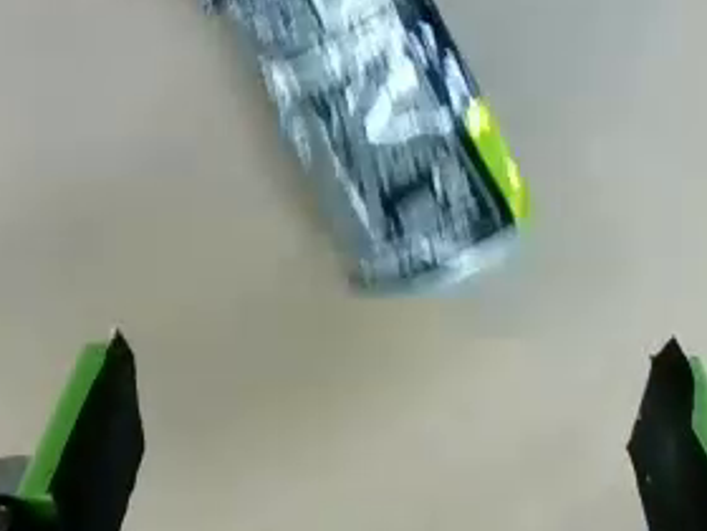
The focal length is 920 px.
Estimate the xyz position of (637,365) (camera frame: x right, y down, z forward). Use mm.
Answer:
(87, 32, 274)

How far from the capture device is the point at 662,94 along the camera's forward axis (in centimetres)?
25.4

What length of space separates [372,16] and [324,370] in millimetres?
109

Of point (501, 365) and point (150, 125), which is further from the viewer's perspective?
point (501, 365)

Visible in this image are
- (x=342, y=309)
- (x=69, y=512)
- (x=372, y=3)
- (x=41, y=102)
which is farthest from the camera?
(x=342, y=309)

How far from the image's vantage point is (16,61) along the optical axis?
23.3cm

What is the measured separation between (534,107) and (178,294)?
0.112 meters

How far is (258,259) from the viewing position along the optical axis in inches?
9.97

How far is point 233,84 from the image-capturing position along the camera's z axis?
241 mm

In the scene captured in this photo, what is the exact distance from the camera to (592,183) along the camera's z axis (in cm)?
25.8

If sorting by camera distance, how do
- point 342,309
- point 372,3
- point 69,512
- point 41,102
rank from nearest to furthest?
point 69,512 < point 372,3 < point 41,102 < point 342,309

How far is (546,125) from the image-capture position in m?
0.252

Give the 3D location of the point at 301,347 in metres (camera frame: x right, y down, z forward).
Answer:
(-0.015, 0.024, 0.261)

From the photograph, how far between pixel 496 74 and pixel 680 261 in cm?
8.2

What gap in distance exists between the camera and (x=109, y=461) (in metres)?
0.131

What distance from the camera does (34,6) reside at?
0.753 feet

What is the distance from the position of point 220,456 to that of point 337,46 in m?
0.130

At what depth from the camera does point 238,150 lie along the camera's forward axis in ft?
0.804

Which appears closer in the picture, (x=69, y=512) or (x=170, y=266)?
(x=69, y=512)

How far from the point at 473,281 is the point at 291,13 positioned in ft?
0.332

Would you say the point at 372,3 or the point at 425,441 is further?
the point at 425,441

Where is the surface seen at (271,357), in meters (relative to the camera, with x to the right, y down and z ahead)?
(-0.023, 0.027, 0.261)
